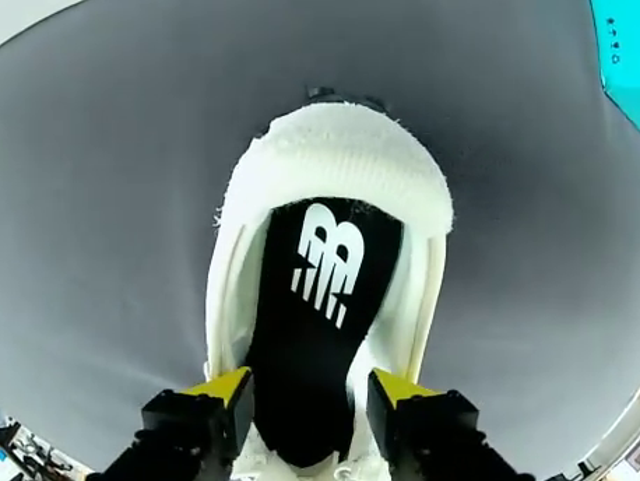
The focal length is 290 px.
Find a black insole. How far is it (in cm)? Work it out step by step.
Pixel: (333, 248)
Endpoints: (257, 315), (361, 342)
Span in pixels = √((361 − 257)² + (342 − 315)²) = 107 px
Real span ≈ 5.2 cm
Distance from the camera = focal length × real span ÷ span in pixels = 290 × 5.2 ÷ 107 = 14.1 cm
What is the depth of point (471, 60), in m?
0.125
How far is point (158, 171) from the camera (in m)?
0.152
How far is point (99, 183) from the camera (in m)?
0.154
